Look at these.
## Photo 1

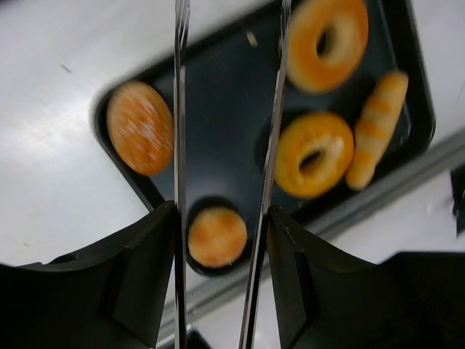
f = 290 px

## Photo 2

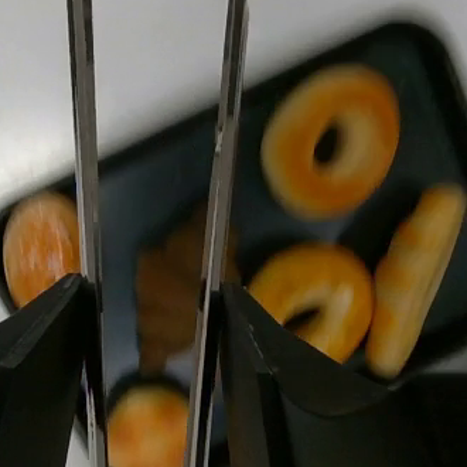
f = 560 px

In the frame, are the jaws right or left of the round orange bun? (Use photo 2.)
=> Right.
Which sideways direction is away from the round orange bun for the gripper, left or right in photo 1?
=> Left.
